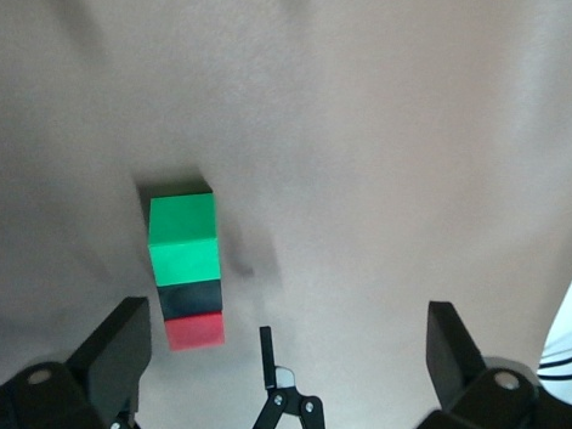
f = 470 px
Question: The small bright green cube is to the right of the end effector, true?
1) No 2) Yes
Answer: 1) No

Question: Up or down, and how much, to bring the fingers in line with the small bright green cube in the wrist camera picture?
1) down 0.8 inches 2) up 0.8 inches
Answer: 2) up 0.8 inches

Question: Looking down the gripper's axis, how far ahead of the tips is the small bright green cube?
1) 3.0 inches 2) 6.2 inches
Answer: 1) 3.0 inches

